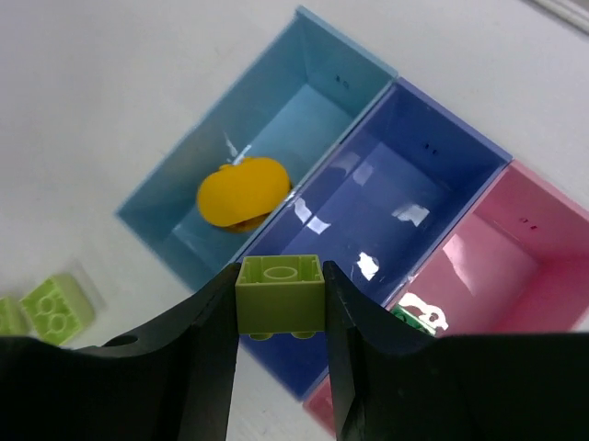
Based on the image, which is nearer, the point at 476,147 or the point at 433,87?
the point at 476,147

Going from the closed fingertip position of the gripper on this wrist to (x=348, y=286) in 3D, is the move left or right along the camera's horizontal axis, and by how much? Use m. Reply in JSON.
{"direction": "right", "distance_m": 0.021}

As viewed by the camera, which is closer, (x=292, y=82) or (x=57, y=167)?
(x=292, y=82)

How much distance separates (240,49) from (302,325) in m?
0.253

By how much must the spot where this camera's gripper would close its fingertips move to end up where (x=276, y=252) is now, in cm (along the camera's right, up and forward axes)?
(-0.8, -0.1, 10.1)

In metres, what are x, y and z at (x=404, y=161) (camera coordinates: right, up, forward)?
(0.079, 0.045, 0.264)

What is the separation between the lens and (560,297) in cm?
19.8

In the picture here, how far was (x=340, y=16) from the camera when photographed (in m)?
0.293

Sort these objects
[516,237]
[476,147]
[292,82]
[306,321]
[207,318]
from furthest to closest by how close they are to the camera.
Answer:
[292,82] → [516,237] → [476,147] → [306,321] → [207,318]

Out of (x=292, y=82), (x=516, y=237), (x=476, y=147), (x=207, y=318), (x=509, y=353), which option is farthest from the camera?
(x=292, y=82)

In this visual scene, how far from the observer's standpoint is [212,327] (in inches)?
3.53

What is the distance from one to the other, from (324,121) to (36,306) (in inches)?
9.95

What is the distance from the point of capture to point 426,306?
0.806 feet

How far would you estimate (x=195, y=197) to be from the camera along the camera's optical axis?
0.876ft

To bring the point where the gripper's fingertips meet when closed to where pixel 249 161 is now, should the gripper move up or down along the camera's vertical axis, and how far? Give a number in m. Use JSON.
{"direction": "up", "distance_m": 0.060}

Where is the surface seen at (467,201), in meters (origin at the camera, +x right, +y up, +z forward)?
(0.089, 0.011, 0.189)

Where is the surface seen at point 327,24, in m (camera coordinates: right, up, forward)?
(0.018, 0.115, 0.209)

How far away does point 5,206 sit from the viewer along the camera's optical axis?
0.989 ft

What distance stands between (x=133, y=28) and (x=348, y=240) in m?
0.263

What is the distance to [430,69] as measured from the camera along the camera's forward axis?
0.276 m

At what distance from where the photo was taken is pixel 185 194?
25.3 centimetres

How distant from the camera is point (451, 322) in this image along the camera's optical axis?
0.796 ft

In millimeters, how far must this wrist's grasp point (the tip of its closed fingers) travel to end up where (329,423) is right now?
88

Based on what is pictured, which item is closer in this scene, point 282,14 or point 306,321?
point 306,321

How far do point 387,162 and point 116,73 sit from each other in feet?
0.793

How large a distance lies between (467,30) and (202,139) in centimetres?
22.0

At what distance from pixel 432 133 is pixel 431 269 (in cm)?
9.3
